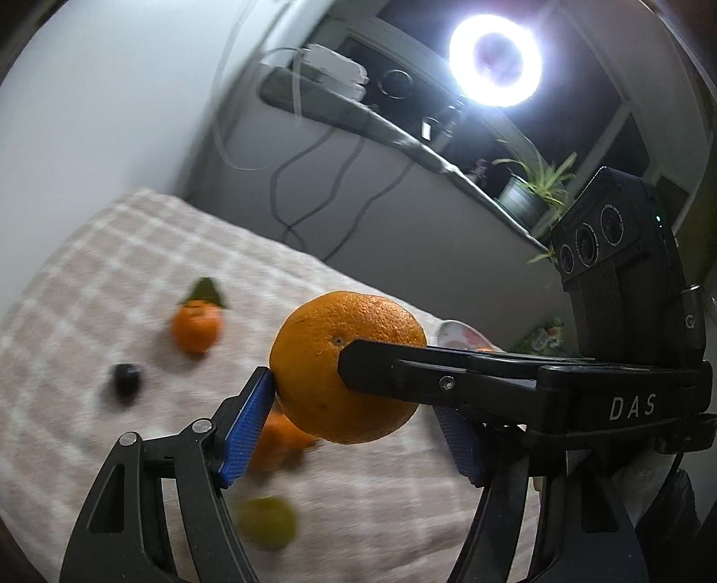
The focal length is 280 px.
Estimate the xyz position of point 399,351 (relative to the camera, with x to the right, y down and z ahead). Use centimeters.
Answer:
(1.5, 1.7, 8.7)

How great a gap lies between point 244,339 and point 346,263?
0.488 metres

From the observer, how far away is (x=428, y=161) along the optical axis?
0.509 m

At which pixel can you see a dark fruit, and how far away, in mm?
(126, 381), 116 mm

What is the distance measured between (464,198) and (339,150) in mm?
301

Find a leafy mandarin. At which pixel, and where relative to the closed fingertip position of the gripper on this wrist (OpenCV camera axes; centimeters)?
(197, 325), offset (-10.3, -1.6, 3.1)

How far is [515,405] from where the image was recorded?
51mm

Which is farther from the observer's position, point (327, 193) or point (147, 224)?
point (327, 193)

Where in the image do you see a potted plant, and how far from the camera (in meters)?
(533, 193), 0.602 meters

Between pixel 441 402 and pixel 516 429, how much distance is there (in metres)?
0.028

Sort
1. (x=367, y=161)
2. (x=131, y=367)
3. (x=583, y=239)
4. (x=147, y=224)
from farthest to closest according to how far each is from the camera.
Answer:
(x=367, y=161) > (x=147, y=224) > (x=131, y=367) > (x=583, y=239)

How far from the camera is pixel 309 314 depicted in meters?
0.115

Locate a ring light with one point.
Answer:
(495, 61)

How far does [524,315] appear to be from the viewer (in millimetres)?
838

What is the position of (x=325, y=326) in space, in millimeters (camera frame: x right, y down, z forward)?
(-11, 12, 110)

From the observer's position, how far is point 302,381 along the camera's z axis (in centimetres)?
10.2

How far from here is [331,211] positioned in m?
0.563

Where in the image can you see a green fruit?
(269,523)

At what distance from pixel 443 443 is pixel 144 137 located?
488 millimetres

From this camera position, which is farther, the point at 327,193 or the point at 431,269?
the point at 431,269

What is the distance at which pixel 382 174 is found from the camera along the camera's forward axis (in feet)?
1.700

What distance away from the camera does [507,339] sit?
0.921 metres
